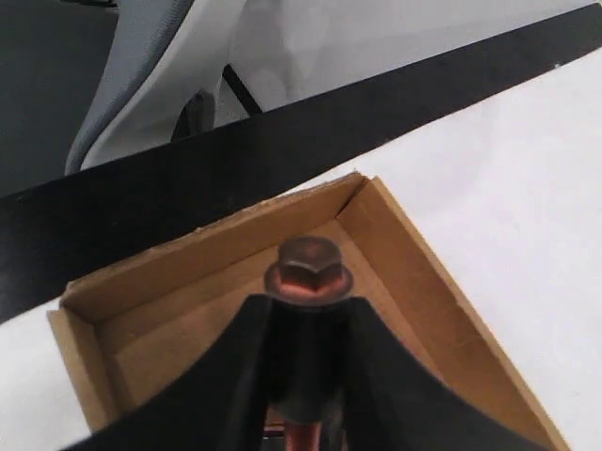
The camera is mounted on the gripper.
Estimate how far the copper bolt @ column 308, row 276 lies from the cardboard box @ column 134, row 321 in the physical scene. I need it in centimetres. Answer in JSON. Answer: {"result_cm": 12.5}
